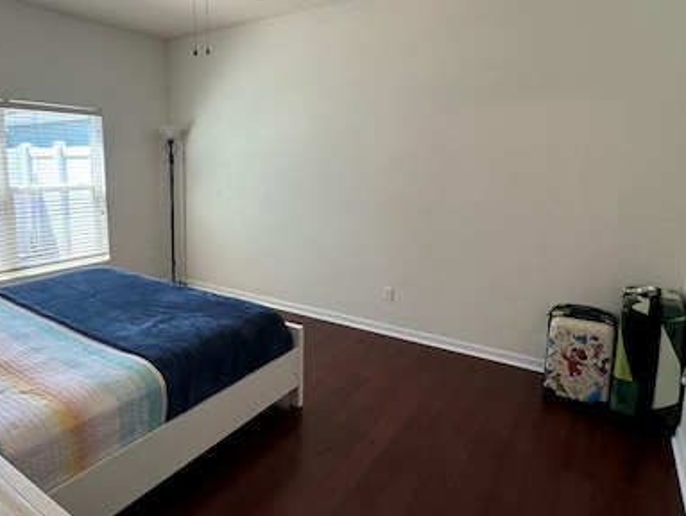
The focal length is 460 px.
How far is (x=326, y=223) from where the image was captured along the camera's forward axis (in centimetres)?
399

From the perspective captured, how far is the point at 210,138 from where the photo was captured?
4494mm

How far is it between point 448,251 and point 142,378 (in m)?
2.36

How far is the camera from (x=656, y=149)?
283 cm

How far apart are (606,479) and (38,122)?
451 centimetres

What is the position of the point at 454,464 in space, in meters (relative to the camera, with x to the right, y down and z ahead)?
(0.50, 0.96, 2.33)

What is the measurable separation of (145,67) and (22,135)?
1407 millimetres

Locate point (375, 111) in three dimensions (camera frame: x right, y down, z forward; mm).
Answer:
(221, -1140, 3580)

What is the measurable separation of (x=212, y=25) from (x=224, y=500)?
3901 millimetres

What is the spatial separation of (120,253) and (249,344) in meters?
2.84

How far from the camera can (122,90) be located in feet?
13.6

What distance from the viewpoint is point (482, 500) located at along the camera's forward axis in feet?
6.96

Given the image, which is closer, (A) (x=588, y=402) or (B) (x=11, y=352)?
(B) (x=11, y=352)

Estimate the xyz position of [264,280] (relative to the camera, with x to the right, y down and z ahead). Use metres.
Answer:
(-0.80, 0.20, 4.46)

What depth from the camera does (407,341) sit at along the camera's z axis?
3734mm

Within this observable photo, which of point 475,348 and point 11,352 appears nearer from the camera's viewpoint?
point 11,352

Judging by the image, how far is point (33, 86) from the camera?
3434 millimetres

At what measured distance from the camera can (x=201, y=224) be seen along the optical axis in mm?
4754

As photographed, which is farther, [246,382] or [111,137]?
[111,137]

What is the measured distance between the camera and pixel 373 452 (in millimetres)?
2374

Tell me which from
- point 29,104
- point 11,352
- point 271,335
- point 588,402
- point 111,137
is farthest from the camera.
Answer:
point 111,137

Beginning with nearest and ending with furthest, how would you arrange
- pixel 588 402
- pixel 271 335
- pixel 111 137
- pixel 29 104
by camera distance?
1. pixel 271 335
2. pixel 588 402
3. pixel 29 104
4. pixel 111 137

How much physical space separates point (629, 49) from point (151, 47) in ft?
13.1
